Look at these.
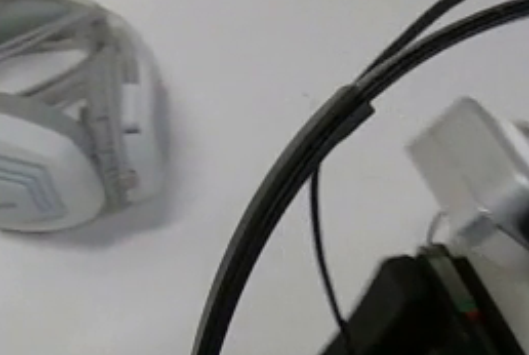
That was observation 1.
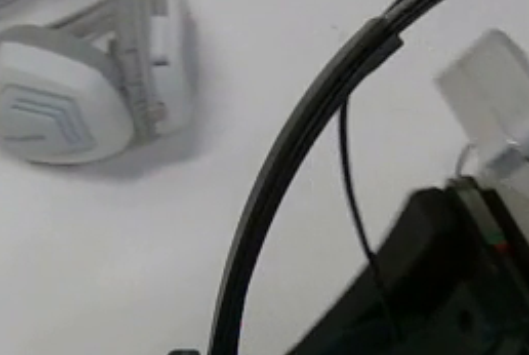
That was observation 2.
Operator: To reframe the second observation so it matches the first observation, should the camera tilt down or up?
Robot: up
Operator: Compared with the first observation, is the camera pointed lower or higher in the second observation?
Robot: lower
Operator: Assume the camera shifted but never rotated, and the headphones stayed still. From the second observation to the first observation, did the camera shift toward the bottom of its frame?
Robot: no
